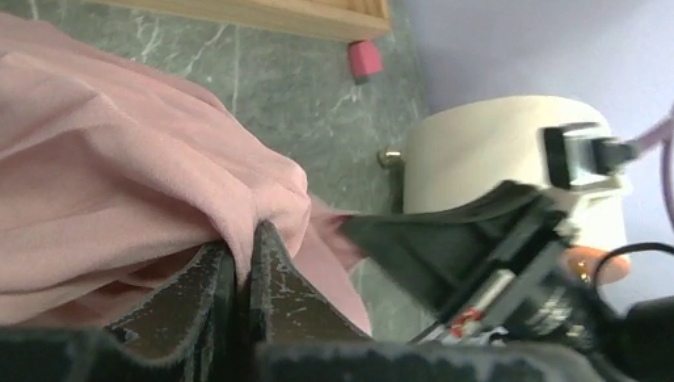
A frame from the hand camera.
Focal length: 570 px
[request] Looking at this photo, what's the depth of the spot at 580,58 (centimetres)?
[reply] 80.6 centimetres
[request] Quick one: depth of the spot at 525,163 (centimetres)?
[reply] 60.0 centimetres
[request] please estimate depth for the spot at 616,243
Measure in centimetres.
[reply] 62.6 centimetres
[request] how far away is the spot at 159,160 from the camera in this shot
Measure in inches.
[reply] 5.2 inches
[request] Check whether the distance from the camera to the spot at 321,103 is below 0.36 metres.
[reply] no
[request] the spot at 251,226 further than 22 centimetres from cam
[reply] no
